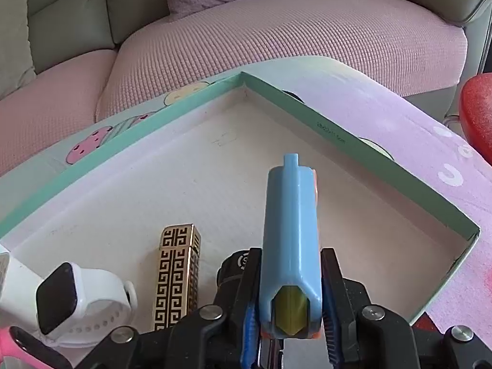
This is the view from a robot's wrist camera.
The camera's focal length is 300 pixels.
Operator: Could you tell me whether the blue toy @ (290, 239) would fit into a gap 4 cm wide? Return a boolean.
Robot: True
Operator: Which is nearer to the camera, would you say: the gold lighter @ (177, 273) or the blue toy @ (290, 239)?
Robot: The blue toy.
